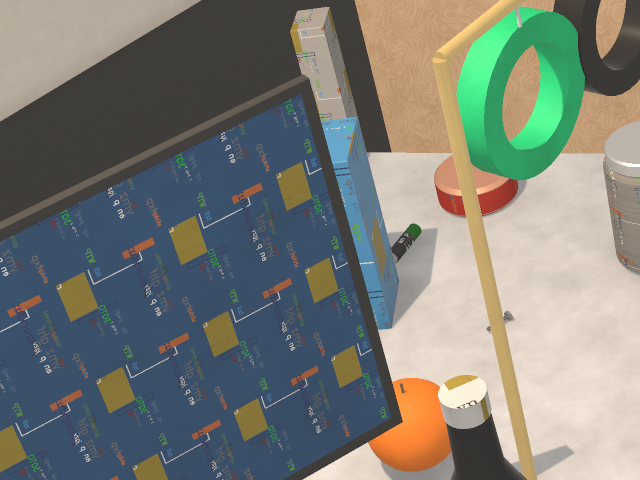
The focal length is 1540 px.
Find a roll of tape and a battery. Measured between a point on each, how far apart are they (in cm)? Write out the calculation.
Roll of tape: pixel (551, 103), depth ~ 107.6 cm
Battery: pixel (405, 241), depth ~ 157.0 cm
Gap in the image plane ~ 12.2 cm
Depth gap = 157.0 - 107.6 = 49.4 cm
Straight-line distance = sqrt(gap in the image plane**2 + depth gap**2) = sqrt(12.2**2 + 49.4**2) = 50.9 cm
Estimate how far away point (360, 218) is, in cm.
140.7
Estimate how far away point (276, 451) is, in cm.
118.6
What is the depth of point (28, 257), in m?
1.008
